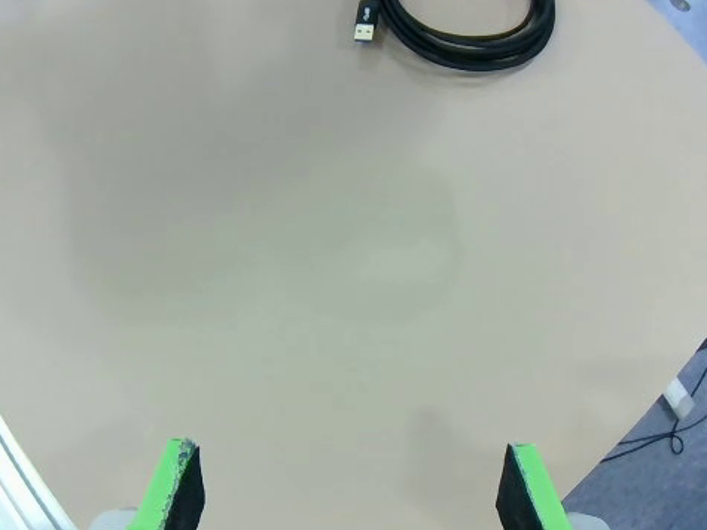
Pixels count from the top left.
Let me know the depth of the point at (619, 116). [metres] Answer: ~0.357 metres
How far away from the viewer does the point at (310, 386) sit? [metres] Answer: ~0.310 metres
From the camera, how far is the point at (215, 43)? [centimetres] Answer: ~35.7 centimetres
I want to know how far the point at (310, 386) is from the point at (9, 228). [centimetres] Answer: ~23.8 centimetres
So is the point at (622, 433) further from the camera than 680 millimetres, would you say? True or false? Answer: false
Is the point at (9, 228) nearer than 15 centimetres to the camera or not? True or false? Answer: false
